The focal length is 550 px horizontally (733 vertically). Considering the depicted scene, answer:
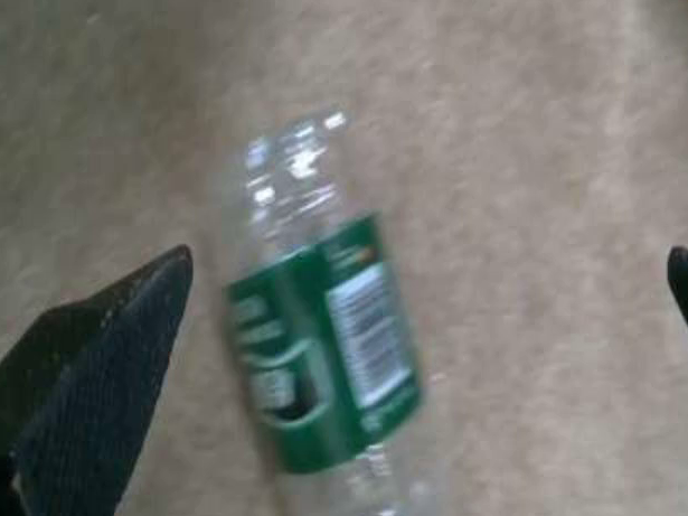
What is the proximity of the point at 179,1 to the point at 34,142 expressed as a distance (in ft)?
0.229

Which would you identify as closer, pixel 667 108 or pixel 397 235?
pixel 397 235

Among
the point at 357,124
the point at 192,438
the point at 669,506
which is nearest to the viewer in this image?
the point at 192,438

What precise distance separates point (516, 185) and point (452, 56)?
6.6 cm

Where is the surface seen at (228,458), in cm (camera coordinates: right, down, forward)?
(-4.4, 5.7, 21.0)

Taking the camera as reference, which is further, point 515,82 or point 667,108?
point 667,108

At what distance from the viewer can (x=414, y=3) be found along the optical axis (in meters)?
0.286

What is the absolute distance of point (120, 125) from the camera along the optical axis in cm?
20.7

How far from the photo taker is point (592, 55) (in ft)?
1.183

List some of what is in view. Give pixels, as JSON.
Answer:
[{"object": "bottle", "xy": [330, 366]}]

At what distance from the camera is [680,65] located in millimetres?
418

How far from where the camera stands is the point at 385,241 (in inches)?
10.19

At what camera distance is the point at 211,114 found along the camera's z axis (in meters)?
0.225

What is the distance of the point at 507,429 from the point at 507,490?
2.3cm

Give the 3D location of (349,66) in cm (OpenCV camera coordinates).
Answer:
(0.3, -6.9, 26.0)

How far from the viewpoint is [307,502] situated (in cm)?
22.1

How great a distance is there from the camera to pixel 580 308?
0.321 m

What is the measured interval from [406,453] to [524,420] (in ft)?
0.256
